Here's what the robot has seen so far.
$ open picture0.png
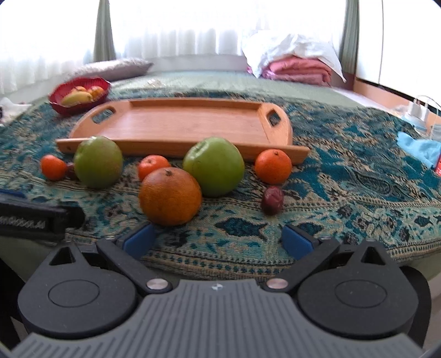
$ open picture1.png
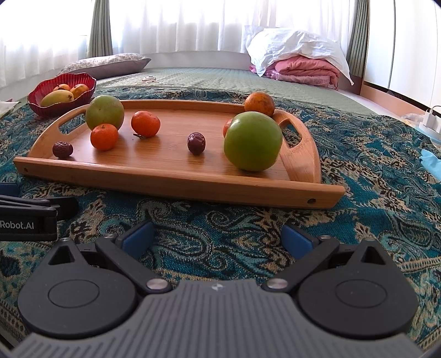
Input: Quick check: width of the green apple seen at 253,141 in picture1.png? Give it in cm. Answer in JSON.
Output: {"result_cm": 5}
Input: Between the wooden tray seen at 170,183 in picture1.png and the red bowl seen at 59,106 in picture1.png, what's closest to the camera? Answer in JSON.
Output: {"result": "wooden tray"}
